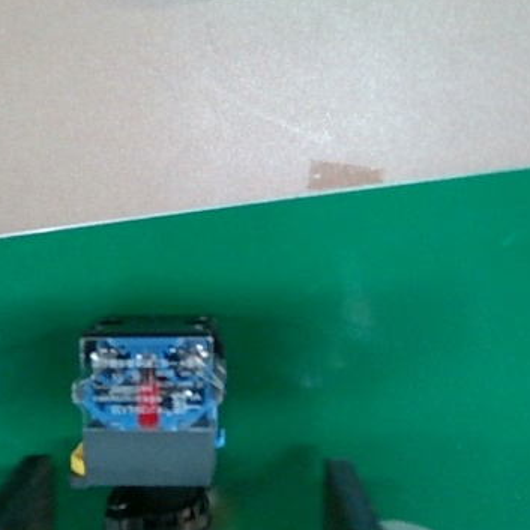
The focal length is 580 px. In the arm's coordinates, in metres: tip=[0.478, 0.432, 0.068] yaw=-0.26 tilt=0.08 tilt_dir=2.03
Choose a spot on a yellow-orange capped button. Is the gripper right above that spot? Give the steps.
Yellow-orange capped button: pixel (149, 413)
Spot straight below the gripper: (192, 482)
Error right in the image ≈ -0.007 m
Error up in the image ≈ 0.026 m
Image right, in the arm's axes = (cos(yaw), sin(yaw)) = (cos(-0.26), sin(-0.26)) = (0.966, -0.257)
Image up, in the arm's axes = (-sin(yaw), cos(yaw)) = (0.257, 0.966)
Move = error right × image right + error up × image up = -0.007 × (0.966, -0.257) + 0.026 × (0.257, 0.966) = (0.000, 0.027) m
Goal = tip + move = (0.478, 0.432) + (0.000, 0.027) = (0.478, 0.459) m
Length of the move = √(0.000² + 0.027²) = 0.027 m
Lined up (within 0.02 m)? 0.027 ≥ 0.02, so no
